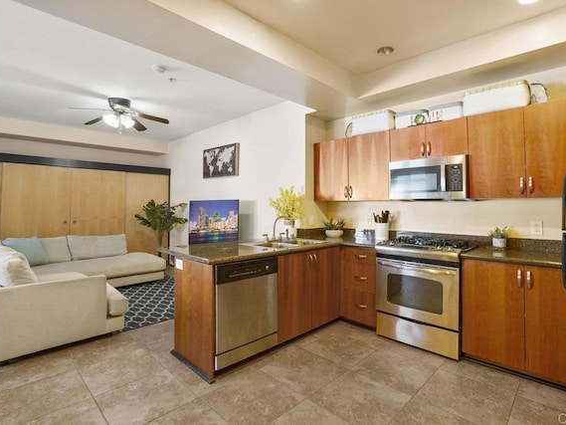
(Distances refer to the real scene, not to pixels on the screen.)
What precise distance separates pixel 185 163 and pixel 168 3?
461cm

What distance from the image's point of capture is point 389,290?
284 centimetres

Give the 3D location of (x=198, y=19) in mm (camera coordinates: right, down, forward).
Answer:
(-562, -1286, 1967)

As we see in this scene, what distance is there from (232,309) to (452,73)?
2797 mm

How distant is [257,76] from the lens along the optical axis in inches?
108

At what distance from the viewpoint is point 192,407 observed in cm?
191

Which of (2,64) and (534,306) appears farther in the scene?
(2,64)

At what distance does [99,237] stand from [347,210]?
4.38 meters

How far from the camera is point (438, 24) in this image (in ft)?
7.68

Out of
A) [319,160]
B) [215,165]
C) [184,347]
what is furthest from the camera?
[215,165]

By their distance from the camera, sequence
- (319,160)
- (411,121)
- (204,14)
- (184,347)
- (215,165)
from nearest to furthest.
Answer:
(204,14), (184,347), (411,121), (319,160), (215,165)

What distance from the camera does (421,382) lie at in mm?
2161

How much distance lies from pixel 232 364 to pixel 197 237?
2803 millimetres

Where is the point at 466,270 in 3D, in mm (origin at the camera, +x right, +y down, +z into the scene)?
(1519, 478, 2407)

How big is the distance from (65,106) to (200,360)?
14.0 feet

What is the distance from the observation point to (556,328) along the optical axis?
79.1 inches

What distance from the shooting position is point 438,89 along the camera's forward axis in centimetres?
296

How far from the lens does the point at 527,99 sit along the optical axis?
238cm

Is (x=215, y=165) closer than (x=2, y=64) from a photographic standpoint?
No

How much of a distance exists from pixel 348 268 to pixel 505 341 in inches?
57.2

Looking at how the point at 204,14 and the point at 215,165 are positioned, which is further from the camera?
the point at 215,165

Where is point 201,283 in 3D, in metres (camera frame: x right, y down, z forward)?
(-0.62, 0.54, 2.27)

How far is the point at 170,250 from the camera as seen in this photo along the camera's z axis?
102 inches
